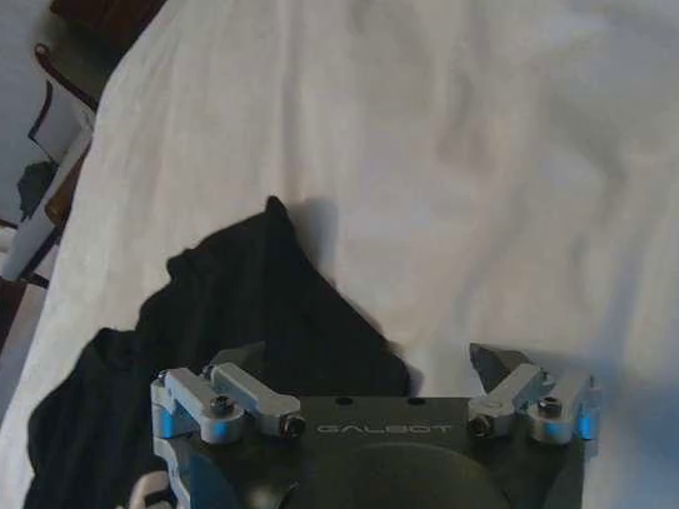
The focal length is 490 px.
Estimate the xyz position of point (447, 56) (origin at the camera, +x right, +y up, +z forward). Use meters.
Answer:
(0.070, 0.130, 0.316)

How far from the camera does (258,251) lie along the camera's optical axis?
0.386m

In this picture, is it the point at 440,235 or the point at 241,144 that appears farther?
the point at 241,144

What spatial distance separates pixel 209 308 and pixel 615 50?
335mm

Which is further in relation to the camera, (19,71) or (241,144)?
(19,71)

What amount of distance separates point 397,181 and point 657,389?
0.609 feet

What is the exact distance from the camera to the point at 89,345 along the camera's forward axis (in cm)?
54.7

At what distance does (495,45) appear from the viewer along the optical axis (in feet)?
0.949

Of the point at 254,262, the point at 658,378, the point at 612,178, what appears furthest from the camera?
the point at 254,262

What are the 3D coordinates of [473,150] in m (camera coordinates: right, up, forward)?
(0.075, 0.058, 0.271)

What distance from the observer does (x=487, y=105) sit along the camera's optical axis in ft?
0.905

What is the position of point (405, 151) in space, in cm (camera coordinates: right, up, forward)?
(4.3, 6.6, 31.3)

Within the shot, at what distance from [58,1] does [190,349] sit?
2859 millimetres

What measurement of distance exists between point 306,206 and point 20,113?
3.856 metres

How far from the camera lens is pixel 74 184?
1638mm

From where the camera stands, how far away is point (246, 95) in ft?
1.811

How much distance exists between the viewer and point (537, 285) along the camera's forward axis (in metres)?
0.213

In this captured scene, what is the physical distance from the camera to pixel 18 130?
3.485m

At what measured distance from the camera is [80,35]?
273.6cm

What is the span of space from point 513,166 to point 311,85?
0.788 ft

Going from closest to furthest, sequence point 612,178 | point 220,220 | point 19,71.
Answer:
point 612,178
point 220,220
point 19,71

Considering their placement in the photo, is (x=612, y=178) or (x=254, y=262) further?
(x=254, y=262)

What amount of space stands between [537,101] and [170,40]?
951 mm
